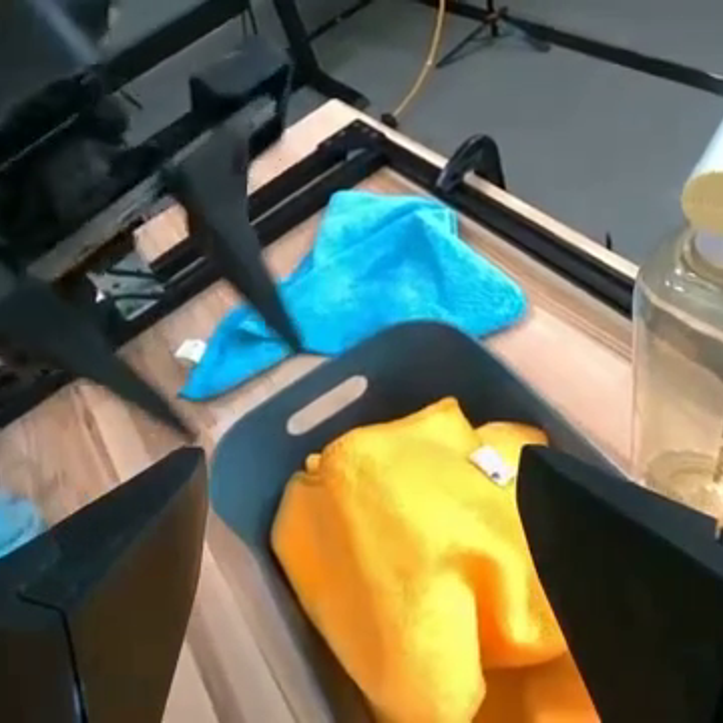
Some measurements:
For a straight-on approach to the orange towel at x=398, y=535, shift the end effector 3 centimeters to the right and 14 centimeters down.
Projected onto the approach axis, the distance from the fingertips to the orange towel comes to 19 centimeters.
